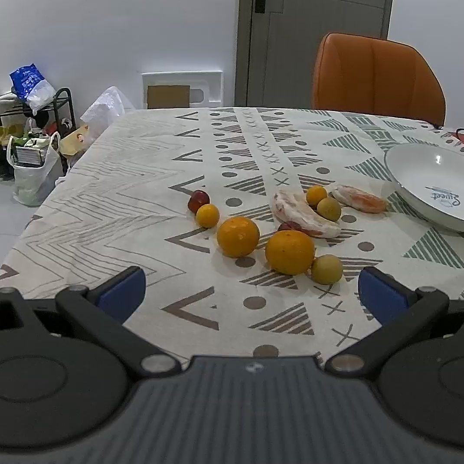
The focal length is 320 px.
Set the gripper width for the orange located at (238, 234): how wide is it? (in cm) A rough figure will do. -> 4 centimetres.
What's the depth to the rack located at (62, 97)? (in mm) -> 1595 millimetres.
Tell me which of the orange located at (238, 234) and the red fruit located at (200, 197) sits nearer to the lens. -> The orange.
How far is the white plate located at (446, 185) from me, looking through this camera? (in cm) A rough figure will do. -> 42 centimetres.
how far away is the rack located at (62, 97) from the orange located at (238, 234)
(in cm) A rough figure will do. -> 182 centimetres.
